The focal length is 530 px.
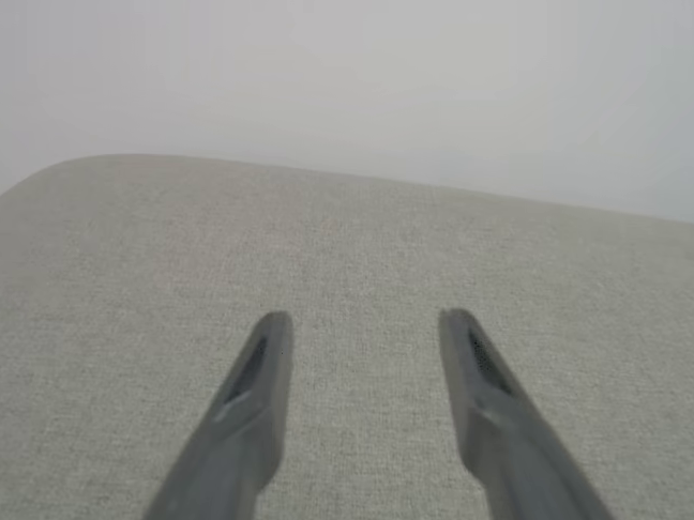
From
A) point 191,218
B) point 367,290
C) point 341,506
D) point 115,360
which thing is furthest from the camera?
point 191,218

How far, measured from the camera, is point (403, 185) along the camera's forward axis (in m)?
0.475

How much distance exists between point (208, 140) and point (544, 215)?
0.407m

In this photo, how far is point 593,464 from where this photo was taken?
9.26 inches

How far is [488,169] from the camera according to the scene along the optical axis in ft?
2.173

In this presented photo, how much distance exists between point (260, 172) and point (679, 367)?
363mm

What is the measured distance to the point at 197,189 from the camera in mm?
437

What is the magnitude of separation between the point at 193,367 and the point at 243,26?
0.439 m

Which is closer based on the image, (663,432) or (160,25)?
(663,432)

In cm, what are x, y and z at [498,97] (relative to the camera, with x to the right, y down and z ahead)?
(17.9, -19.4, 61.1)

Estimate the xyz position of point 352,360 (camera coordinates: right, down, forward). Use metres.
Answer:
(0.003, 0.051, 0.273)

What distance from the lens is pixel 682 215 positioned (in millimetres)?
696

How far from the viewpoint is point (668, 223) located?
1.520 feet

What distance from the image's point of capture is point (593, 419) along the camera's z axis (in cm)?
25.4

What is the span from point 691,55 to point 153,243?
62.0 cm

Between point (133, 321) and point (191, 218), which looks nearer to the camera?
point (133, 321)

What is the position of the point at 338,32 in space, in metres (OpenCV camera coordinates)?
(-0.010, -0.253, 0.573)

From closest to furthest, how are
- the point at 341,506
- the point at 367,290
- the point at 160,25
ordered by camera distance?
1. the point at 341,506
2. the point at 367,290
3. the point at 160,25

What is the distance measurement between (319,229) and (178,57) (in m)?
0.335

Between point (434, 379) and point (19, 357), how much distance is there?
0.206 m

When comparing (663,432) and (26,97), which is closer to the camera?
(663,432)

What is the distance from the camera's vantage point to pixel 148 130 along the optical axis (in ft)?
2.086

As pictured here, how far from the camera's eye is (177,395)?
24.8 cm
